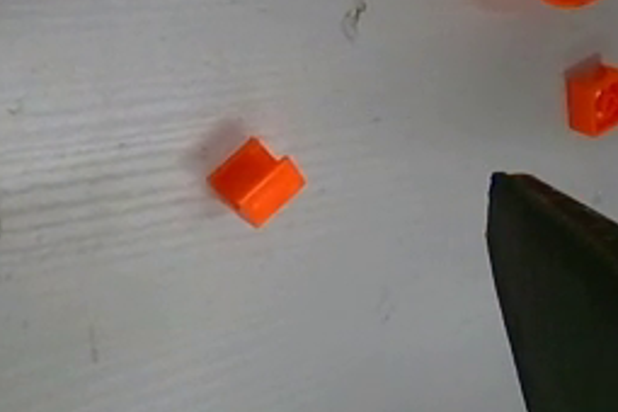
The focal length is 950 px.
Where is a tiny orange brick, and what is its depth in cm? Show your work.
Pixel: (255, 180)
Endpoints: (231, 155), (284, 208)
Size in pixels = √((284 − 231)² + (208 − 155)²) = 75 px
Real size ≈ 1.8 cm
Distance = focal length × real size / size in pixels = 950 × 1.8 / 75 = 22.8 cm
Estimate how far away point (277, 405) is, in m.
0.255
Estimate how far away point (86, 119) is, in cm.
20.6
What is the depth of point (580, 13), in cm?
27.5
